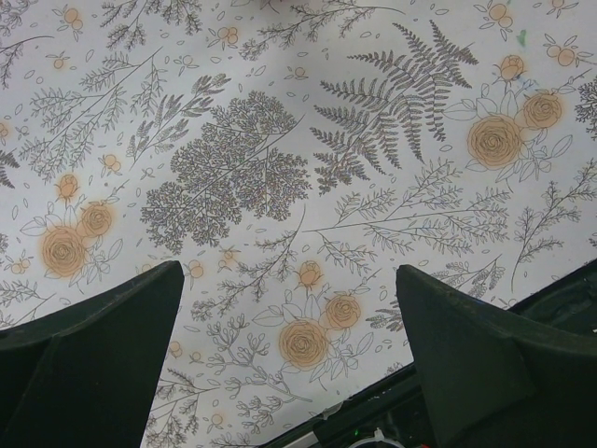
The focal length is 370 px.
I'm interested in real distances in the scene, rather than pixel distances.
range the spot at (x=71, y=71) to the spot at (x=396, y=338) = 35.3 centimetres
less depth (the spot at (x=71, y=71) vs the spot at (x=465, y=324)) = the spot at (x=465, y=324)
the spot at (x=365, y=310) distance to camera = 28.7 centimetres
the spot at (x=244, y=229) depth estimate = 29.7 centimetres
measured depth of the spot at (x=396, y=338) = 28.5 centimetres
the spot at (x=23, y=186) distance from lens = 31.9 centimetres
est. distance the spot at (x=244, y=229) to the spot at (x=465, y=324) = 22.3 centimetres
